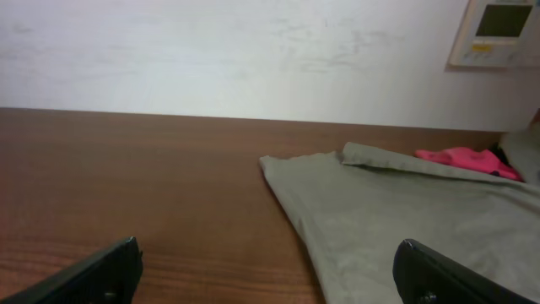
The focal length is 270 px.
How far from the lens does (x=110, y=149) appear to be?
497 mm

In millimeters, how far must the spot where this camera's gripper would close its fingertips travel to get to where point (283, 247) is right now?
233

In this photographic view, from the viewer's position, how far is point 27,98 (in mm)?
629

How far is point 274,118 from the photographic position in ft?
2.10

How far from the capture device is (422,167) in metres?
0.39

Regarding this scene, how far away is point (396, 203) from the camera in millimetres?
376

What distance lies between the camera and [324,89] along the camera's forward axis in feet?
1.98

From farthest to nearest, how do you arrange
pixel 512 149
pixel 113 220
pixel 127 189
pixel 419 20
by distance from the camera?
pixel 419 20, pixel 512 149, pixel 127 189, pixel 113 220

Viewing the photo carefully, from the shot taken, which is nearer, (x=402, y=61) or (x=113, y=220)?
(x=113, y=220)

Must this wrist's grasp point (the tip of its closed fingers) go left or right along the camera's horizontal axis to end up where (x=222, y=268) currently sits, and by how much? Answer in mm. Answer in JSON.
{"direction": "left", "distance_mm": 47}

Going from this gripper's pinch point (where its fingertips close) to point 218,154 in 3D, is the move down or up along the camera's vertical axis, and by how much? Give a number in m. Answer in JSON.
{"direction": "up", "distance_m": 0.030}

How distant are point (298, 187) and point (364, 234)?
11.5cm

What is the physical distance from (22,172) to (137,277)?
1.564 feet

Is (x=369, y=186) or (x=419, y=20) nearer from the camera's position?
(x=369, y=186)

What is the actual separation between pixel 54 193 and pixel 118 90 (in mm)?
304

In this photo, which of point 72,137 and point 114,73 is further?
point 114,73

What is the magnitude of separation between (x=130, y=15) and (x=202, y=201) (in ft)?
1.38

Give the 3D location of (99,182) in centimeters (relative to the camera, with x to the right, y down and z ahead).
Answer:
(-25.3, 4.8, 41.0)

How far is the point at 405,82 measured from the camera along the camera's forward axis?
59.1 centimetres

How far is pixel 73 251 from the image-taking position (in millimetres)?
300

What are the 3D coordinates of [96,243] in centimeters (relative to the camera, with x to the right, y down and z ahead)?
(-19.5, 10.5, 31.0)

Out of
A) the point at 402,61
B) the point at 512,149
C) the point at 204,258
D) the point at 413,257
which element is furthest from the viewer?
the point at 402,61

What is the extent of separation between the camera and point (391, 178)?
0.43 m

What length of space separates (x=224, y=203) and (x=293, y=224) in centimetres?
10.2

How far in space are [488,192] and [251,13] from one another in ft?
1.63

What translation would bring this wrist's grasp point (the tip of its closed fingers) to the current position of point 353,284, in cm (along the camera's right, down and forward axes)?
(8.5, 9.6, 17.3)

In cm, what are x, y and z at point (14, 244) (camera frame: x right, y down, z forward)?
(-28.6, 10.5, 30.7)
